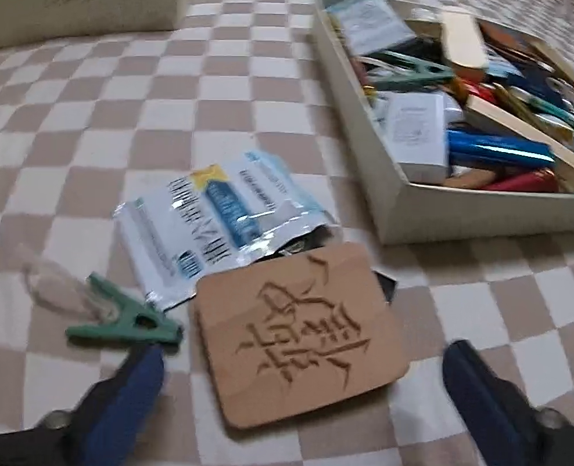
> Depth of the white open box at (388, 172) from the viewer (inches)? Roughly is fine. Just the number.
6
> Calculate the distance from the point at (112, 41) to the white-blue packet at (216, 219). Use inches. Roughly is fine. Just the number.
11
> How far is the green clip at (124, 326) from me, looking through this camera (inches)? Roughly is fine. Just the number.
5
> Let me check the distance from the white open box at (388, 172) to the brown carved wooden plaque at (300, 332). Use inches. Roughly is fine. Just the number.
3
